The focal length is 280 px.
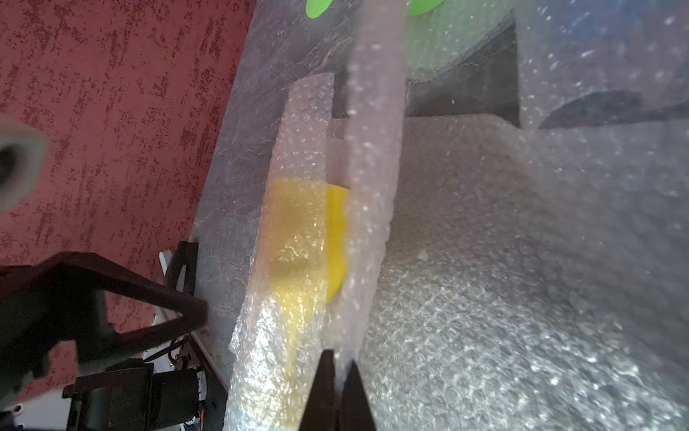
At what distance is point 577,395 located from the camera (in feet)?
0.502

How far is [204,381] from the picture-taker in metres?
0.403

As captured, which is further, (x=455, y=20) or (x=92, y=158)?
(x=92, y=158)

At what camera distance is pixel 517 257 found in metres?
0.183

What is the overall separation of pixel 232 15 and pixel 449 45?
60.7cm

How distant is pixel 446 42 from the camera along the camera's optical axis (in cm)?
24.4

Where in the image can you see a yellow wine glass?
(304, 240)

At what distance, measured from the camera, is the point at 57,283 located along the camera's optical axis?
0.146 meters

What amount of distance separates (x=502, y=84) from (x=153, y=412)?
488mm

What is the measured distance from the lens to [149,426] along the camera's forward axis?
323mm

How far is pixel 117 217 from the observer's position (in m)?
0.548

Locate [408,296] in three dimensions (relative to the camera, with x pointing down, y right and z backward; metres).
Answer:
(0.059, 0.050, -0.226)

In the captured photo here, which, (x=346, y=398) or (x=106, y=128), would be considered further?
(x=106, y=128)

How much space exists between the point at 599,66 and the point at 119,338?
272 mm

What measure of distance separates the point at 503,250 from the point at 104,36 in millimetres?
699

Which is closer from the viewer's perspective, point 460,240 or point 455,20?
point 460,240

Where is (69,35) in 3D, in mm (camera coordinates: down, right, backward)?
(-289, -474, -453)

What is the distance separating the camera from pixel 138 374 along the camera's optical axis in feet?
1.099
